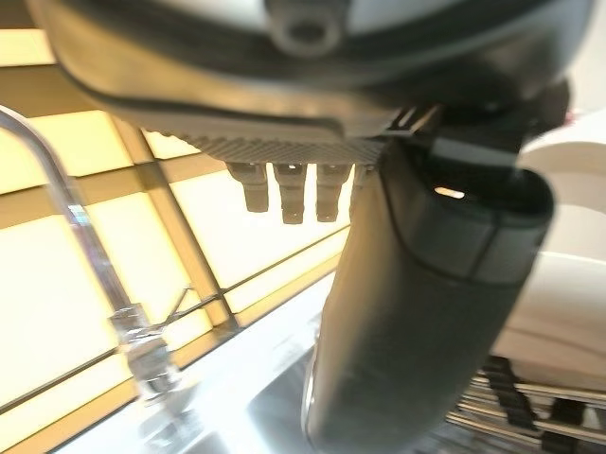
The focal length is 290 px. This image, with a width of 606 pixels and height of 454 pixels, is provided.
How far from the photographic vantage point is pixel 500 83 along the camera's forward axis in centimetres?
5.3

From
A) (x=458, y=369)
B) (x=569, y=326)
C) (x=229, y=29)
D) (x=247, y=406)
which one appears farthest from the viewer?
(x=247, y=406)

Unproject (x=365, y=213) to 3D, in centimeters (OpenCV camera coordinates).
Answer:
(1.1, -0.6, 6.8)

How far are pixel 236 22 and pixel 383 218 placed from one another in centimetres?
4.4

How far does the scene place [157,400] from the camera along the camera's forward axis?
29.1cm

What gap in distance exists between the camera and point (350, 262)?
7.5 cm

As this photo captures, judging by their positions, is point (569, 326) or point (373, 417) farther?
point (569, 326)

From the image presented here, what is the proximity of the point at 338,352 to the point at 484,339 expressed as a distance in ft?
0.125

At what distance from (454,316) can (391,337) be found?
1.6 centimetres

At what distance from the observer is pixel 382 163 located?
0.216 ft

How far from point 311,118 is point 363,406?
0.270ft

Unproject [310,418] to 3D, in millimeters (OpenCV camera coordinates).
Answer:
(-3, 66, 107)

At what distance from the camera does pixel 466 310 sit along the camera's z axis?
0.061 m

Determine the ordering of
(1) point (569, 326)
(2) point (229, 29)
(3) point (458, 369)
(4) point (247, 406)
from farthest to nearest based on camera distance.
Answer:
(4) point (247, 406), (1) point (569, 326), (3) point (458, 369), (2) point (229, 29)

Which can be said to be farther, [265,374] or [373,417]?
[265,374]

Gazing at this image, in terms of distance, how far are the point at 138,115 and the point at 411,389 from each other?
0.093 m

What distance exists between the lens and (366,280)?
0.069 m

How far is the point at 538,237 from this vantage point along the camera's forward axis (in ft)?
0.177

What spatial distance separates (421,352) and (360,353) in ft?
0.053

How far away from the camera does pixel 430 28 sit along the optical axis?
4.7 centimetres

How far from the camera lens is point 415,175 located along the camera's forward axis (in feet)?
0.187

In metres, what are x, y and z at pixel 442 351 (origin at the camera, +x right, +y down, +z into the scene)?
(0.030, 0.026, 0.068)

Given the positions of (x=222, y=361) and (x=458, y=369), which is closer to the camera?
(x=458, y=369)
